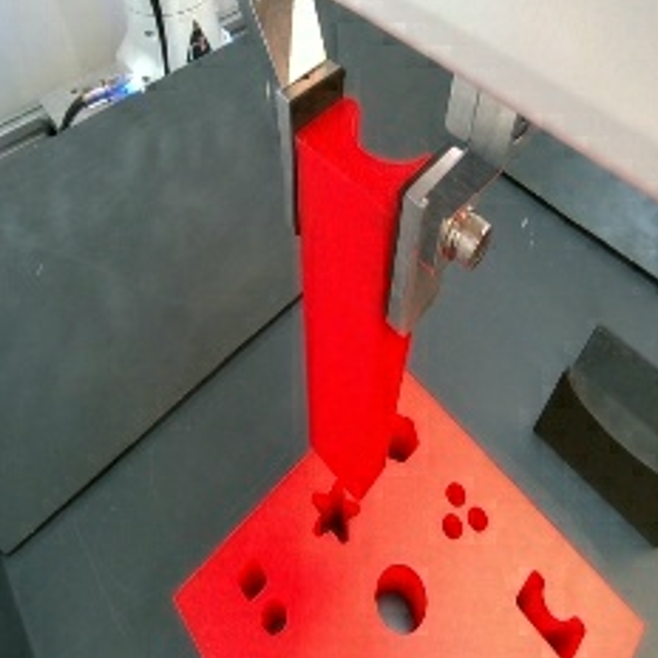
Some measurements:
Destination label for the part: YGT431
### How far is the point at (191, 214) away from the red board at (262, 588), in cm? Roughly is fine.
27cm

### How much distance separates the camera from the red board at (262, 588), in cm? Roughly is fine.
33cm

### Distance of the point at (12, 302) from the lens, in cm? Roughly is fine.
35cm

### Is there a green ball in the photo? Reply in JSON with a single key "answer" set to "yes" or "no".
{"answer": "no"}

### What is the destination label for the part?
The destination label is YGT431.

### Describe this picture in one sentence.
A metal gripper holds a long red piece with a curved notch above a red board with variously shaped holes, on a dark grey surface.

